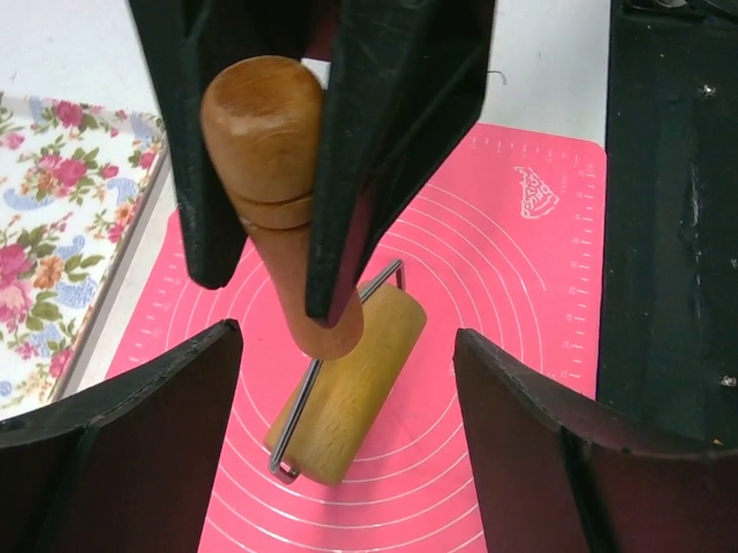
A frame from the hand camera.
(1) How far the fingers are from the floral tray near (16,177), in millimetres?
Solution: 359 mm
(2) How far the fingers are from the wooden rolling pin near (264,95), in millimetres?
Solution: 74 mm
